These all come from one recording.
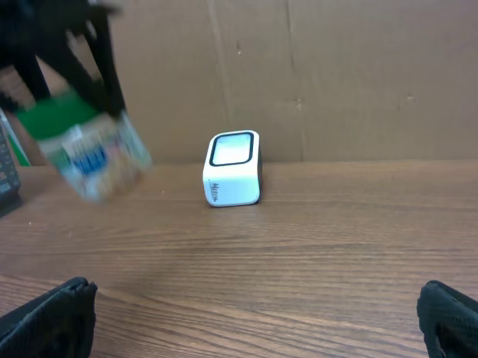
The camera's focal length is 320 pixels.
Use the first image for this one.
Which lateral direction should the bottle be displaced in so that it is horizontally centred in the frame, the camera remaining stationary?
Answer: Right.
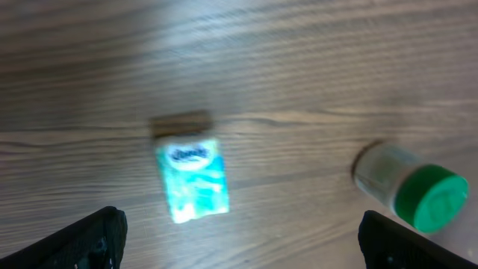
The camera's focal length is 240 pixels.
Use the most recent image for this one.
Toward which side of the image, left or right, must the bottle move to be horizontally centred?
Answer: Left.
